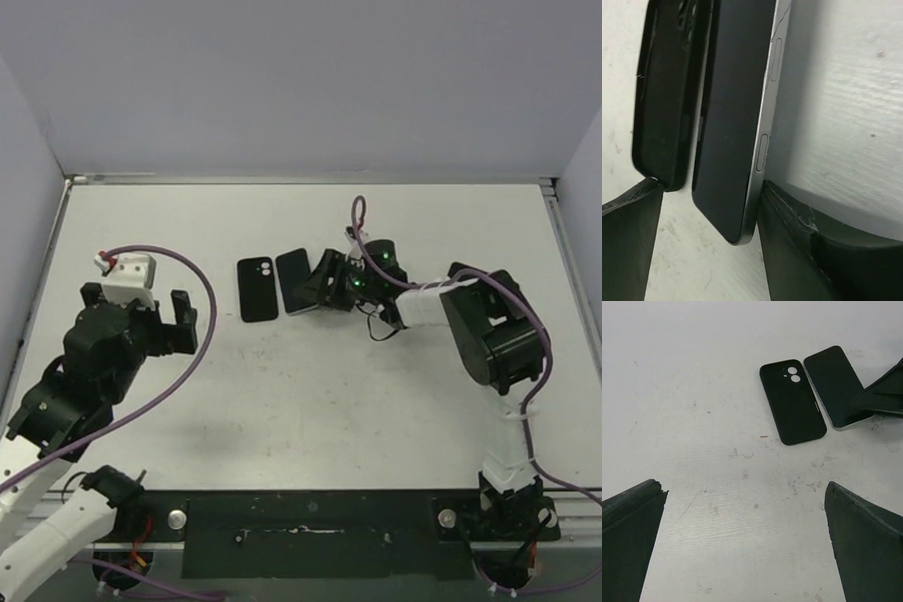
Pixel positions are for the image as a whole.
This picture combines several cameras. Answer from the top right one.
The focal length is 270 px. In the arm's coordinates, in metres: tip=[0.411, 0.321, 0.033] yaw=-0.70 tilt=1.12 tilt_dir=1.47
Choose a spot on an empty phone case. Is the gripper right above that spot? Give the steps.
Empty phone case: pixel (665, 94)
Going straight down, the gripper lands at: (715, 182)
Error right in the picture ≈ -0.074 m
Error up in the picture ≈ 0.061 m
Picture right, in the arm's axes = (cos(yaw), sin(yaw)) = (cos(-0.70), sin(-0.70)) = (0.765, -0.644)
Picture up, in the arm's axes = (-sin(yaw), cos(yaw)) = (0.644, 0.765)
Move = error right × picture right + error up × picture up = -0.074 × (0.765, -0.644) + 0.061 × (0.644, 0.765) = (-0.017, 0.094) m
New position = tip + move = (0.411, 0.321) + (-0.017, 0.094) = (0.394, 0.415) m
Length of the move = √((-0.017)² + 0.094²) = 0.096 m
Lined up (within 0.02 m)? 0.096 ≥ 0.02, so no
